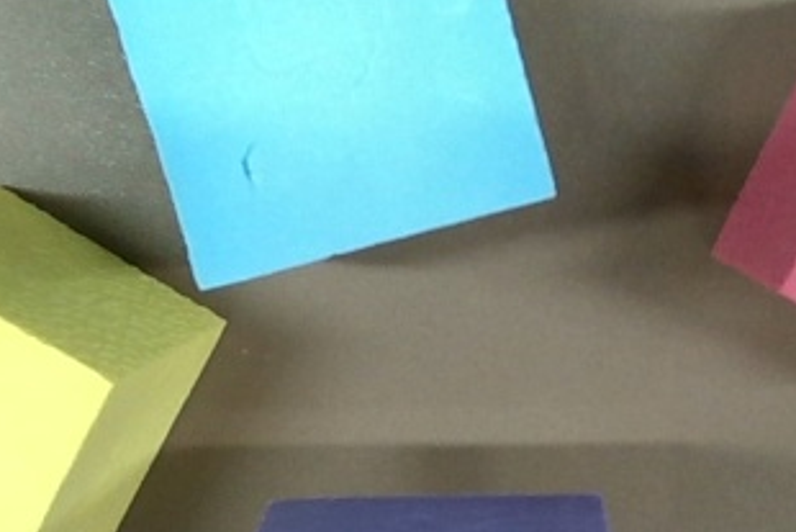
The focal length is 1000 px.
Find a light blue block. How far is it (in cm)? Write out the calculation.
Position in the image: (314, 24)
Edges: (147, 113), (503, 4)
Apparent size = sqrt((503 - 147)^2 + (113 - 4)^2) = 372 px
Physical size: about 5.9 cm
Depth = focal length * physical size / apparent size = 1000 * 5.9 / 372 = 15.9 cm
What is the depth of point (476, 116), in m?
0.156
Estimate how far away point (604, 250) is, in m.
0.218
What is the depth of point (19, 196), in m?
0.222
